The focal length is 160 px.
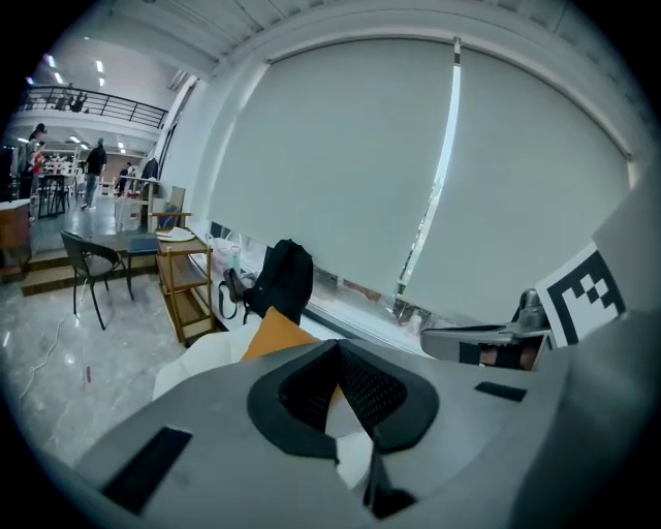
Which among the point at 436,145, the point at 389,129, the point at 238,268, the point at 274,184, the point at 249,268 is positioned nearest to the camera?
the point at 436,145

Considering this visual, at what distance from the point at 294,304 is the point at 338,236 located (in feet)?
1.39

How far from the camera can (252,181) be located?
96.6 centimetres

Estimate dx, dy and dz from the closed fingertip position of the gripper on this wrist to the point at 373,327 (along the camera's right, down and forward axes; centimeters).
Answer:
(27.2, 37.7, 93.5)

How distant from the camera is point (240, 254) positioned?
1.03 m

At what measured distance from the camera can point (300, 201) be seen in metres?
0.86

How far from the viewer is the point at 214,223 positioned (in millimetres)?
1295

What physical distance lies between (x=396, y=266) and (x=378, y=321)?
0.61 meters

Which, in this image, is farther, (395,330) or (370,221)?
(395,330)

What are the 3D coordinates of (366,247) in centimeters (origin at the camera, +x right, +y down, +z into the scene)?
(16.2, -9.3, 76.7)

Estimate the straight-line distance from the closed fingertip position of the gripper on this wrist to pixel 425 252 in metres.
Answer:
0.67

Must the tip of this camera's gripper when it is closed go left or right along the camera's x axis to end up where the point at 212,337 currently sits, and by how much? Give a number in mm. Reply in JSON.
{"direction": "left", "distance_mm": 566}

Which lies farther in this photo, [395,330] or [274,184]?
[395,330]

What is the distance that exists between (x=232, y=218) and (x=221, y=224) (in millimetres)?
171

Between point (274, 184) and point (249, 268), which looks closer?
point (274, 184)

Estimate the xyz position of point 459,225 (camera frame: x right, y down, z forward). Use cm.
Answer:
(54.5, -17.5, 56.3)

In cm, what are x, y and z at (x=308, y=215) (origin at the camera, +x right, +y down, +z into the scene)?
(-14.2, -28.5, 85.0)

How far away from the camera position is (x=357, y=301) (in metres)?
1.28

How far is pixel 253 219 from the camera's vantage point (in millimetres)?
995

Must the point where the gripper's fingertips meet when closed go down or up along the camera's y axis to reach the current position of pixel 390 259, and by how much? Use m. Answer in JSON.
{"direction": "up", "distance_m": 0.083}

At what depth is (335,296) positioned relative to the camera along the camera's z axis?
132.2 centimetres

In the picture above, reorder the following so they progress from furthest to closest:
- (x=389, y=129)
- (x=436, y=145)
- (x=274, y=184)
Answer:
(x=274, y=184)
(x=389, y=129)
(x=436, y=145)

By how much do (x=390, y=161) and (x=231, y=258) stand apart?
113.7cm

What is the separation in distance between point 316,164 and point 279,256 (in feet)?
1.84

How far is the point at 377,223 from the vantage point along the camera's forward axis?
0.73 m

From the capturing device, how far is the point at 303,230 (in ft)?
2.86

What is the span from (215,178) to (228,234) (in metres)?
0.56
